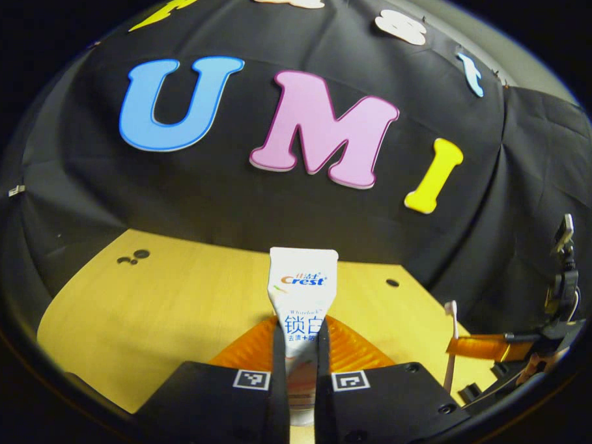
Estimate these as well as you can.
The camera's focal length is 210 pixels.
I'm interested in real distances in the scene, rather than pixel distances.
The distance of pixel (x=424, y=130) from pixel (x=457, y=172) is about 22.2 centimetres.
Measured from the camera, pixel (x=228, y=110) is 42.0 centimetres away.
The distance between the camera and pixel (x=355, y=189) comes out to 56.5 centimetres.
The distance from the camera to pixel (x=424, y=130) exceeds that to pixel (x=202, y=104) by 6.4 centimetres.
